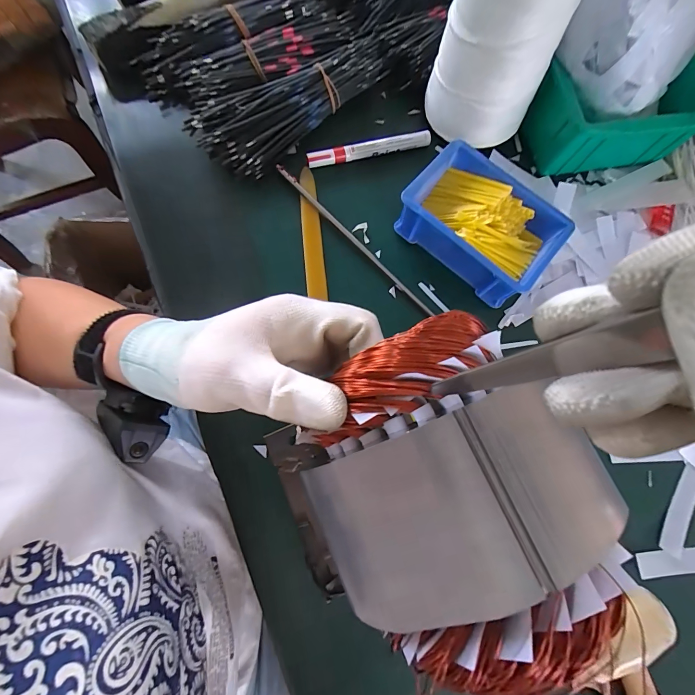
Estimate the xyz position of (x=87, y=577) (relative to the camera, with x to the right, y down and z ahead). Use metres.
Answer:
(-0.134, 0.118, 0.176)

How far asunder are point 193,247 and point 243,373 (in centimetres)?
27.2

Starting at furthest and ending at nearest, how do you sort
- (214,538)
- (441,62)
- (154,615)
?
(441,62)
(214,538)
(154,615)

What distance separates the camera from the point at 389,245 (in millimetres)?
373

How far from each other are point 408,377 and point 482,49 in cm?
33.5

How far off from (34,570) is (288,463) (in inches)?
6.07

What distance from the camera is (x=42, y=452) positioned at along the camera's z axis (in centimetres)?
18.8

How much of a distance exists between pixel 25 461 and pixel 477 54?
45.6cm

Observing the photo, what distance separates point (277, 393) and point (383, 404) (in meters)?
0.048

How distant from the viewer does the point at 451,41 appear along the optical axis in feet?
1.073

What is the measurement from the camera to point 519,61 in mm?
307

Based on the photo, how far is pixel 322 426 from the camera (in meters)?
0.153

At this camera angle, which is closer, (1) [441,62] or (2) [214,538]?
(2) [214,538]

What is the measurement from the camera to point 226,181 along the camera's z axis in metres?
0.364

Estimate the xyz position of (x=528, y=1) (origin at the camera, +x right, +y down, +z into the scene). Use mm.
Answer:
(142, -270, 269)

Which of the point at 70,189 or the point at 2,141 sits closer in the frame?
the point at 2,141

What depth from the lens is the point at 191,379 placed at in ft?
0.543

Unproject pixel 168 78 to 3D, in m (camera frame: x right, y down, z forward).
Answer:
(-0.197, -0.297, 0.379)

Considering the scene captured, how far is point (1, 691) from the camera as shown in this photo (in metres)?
0.136

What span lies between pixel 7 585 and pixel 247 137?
1.256 feet

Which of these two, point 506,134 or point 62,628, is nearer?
point 62,628

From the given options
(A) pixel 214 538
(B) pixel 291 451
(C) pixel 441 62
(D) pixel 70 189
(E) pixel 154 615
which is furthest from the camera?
(D) pixel 70 189

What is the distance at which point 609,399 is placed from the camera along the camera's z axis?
83mm
